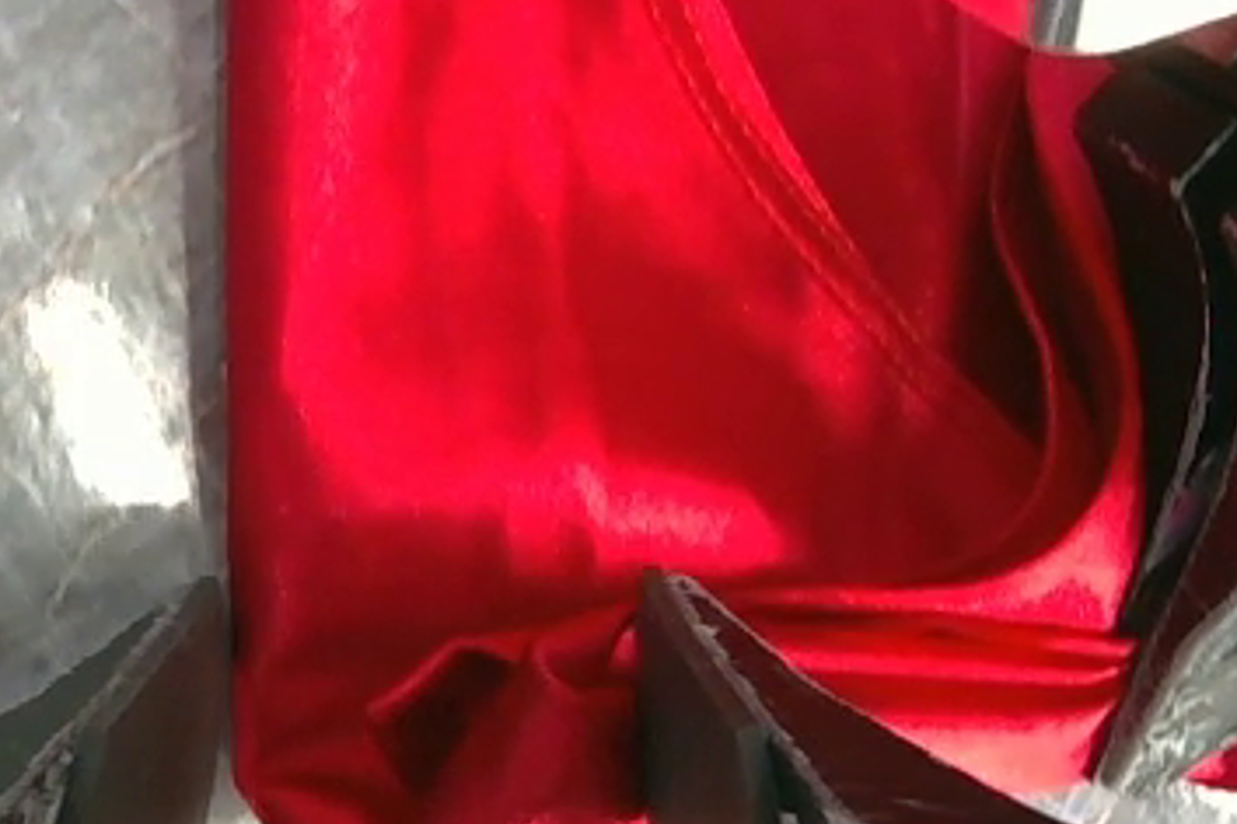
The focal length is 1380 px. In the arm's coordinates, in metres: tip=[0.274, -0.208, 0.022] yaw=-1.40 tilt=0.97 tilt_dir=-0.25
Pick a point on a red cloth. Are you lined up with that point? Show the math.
Red cloth: pixel (665, 242)
Where the gripper would land if lowered straight down: (371, 600)
Error right in the picture ≈ 0.044 m
Error up in the picture ≈ 0.044 m
Picture right, in the arm's axes = (cos(yaw), sin(yaw)) = (cos(-1.40), sin(-1.40)) = (0.170, -0.985)
Picture up, in the arm's axes = (-sin(yaw), cos(yaw)) = (0.985, 0.170)
Move = error right × picture right + error up × picture up = 0.044 × (0.170, -0.985) + 0.044 × (0.985, 0.170) = (0.051, -0.036) m
Target = tip + move = (0.274, -0.208) + (0.051, -0.036) = (0.325, -0.244) m
Length of the move = √(0.051² + (-0.036)²) = 0.062 m
Lined up (within 0.02 m)? 0.062 ≥ 0.02, so no
